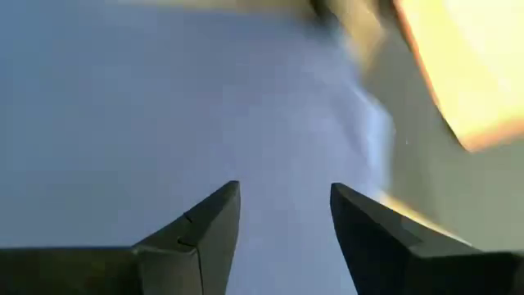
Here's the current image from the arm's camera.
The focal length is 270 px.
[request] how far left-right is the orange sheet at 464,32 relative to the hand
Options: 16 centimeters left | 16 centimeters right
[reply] 16 centimeters right
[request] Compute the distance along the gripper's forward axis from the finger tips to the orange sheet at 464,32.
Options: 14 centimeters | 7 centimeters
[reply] 14 centimeters
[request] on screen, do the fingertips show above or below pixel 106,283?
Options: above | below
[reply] above
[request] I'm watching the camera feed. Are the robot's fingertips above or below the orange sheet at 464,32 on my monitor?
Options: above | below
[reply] below
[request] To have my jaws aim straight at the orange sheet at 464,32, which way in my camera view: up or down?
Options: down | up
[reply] up
